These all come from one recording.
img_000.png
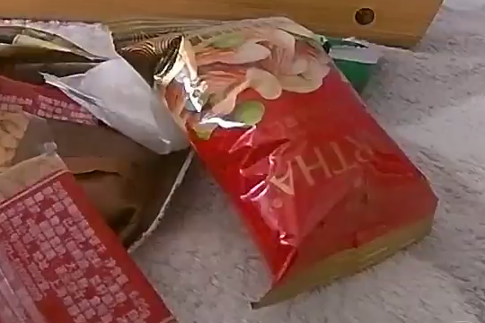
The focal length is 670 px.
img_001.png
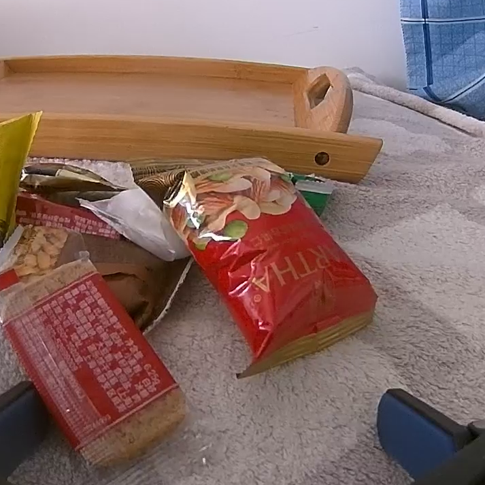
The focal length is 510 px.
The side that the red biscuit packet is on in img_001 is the left.
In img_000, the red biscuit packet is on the right.
